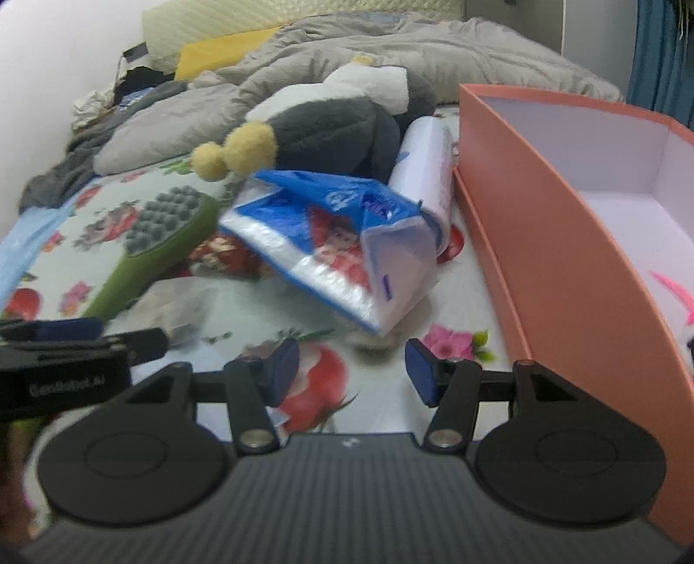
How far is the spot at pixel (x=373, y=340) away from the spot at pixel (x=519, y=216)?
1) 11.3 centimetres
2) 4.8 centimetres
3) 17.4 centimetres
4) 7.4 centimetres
1)
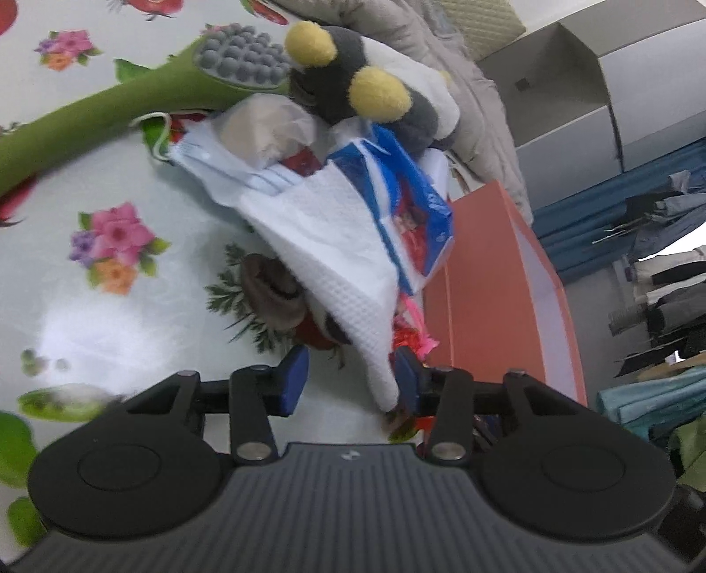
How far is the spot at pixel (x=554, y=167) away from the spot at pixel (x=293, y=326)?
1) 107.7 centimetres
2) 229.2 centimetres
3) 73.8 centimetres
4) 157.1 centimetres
2)
